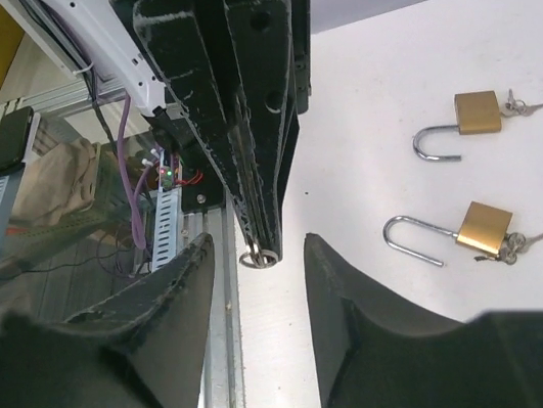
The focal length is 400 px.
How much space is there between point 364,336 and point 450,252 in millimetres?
452

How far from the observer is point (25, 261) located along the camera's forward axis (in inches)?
33.71

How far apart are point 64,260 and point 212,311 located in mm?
564

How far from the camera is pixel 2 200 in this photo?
74.3 cm

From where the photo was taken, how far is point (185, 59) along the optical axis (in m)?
0.142

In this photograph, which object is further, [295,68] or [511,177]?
[511,177]

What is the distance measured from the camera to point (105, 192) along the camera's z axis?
979 millimetres

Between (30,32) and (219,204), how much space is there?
191.4 cm

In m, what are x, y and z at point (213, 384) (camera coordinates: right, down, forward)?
(-0.069, 0.212, 0.467)

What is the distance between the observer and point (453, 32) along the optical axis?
64.7cm

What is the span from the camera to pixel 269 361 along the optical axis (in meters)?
0.463

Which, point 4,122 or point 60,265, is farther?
point 60,265

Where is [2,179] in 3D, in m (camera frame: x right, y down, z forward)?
(-0.535, -0.049, 0.772)

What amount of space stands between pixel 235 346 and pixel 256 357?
0.031 meters

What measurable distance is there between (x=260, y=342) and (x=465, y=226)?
0.276 meters

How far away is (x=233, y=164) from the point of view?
0.170 meters

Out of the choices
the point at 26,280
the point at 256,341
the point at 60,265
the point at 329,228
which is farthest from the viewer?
the point at 60,265

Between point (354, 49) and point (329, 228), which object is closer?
point (329, 228)

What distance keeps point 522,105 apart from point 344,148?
0.245 m

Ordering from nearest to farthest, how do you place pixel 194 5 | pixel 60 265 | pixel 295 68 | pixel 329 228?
pixel 194 5 < pixel 295 68 < pixel 329 228 < pixel 60 265

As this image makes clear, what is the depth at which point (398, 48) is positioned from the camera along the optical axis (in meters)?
0.662

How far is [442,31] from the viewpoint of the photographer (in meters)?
0.655

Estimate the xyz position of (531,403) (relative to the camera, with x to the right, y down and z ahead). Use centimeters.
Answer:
(2.0, 1.5, 3.1)
